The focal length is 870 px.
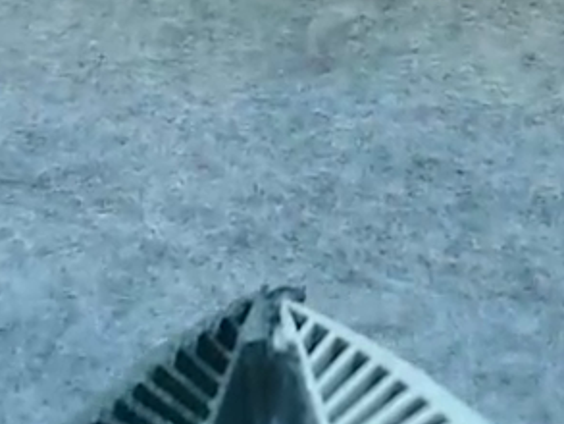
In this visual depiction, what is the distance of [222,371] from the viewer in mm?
112

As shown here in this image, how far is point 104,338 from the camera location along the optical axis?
226 mm

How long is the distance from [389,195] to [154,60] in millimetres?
92

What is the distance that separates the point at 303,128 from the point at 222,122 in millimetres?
25

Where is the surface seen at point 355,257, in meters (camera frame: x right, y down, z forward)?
(0.020, 0.012, 0.237)

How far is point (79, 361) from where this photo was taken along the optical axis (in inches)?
8.77

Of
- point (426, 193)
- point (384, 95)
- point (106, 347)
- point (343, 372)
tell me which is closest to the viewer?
point (343, 372)

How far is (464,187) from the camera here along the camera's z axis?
249 millimetres

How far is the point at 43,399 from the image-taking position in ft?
0.712

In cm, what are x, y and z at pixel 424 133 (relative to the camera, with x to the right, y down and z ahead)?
(4.3, -2.4, 26.1)

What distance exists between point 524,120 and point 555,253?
0.048 metres

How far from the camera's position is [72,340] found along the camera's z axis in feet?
0.742

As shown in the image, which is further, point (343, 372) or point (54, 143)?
point (54, 143)

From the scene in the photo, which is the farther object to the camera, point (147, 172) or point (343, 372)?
point (147, 172)

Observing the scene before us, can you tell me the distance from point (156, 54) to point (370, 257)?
10.3cm

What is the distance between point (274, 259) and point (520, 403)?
0.242 feet

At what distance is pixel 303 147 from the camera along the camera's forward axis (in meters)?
0.259

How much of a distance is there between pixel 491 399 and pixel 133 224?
0.353 feet

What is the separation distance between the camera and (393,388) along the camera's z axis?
0.101 metres

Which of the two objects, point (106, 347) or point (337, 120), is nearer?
point (106, 347)

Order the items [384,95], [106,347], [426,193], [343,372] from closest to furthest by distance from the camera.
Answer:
1. [343,372]
2. [106,347]
3. [426,193]
4. [384,95]

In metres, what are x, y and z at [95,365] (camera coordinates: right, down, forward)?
(-0.047, 0.038, 0.222)

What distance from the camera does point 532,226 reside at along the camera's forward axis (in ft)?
0.791
